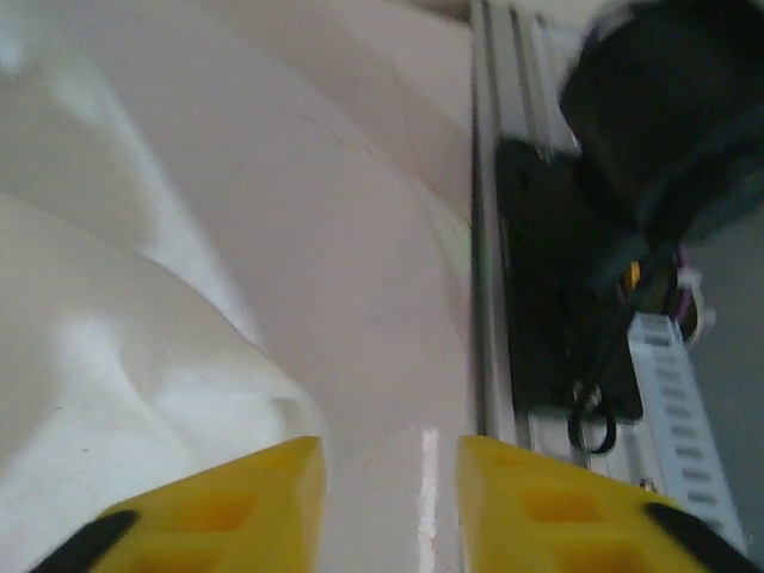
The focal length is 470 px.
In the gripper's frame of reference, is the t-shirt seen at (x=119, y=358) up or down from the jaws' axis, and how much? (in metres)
down by 0.033 m
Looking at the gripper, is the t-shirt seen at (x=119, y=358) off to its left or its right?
left
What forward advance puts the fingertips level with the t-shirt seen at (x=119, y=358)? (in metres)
0.083 m
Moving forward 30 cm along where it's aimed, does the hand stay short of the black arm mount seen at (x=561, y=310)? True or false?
false
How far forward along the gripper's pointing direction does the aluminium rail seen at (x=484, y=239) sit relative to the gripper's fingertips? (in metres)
0.194 m
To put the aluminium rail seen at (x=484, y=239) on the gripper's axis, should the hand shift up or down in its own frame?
down
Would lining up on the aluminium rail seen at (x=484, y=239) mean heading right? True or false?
true
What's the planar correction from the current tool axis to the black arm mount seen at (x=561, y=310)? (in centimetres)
right by 9.5 cm; down by 5.1 cm
